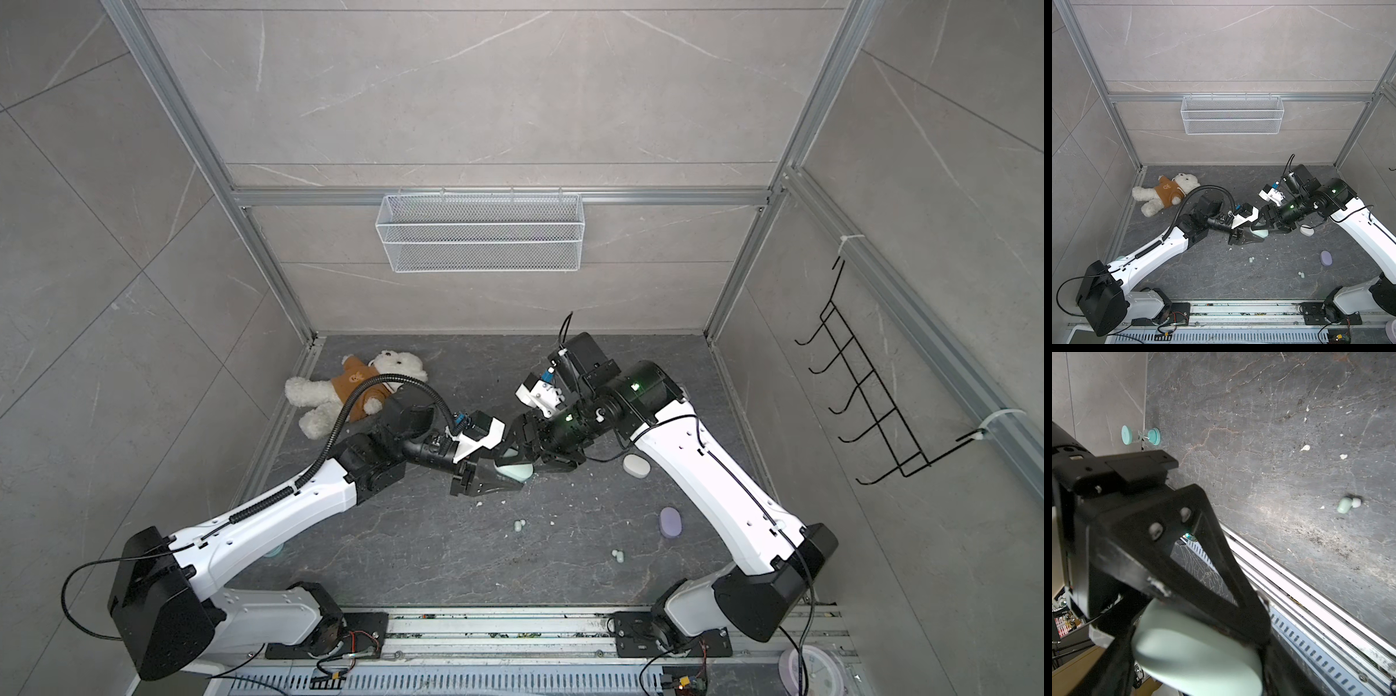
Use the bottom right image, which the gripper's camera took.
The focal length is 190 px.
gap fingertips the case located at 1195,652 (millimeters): 18
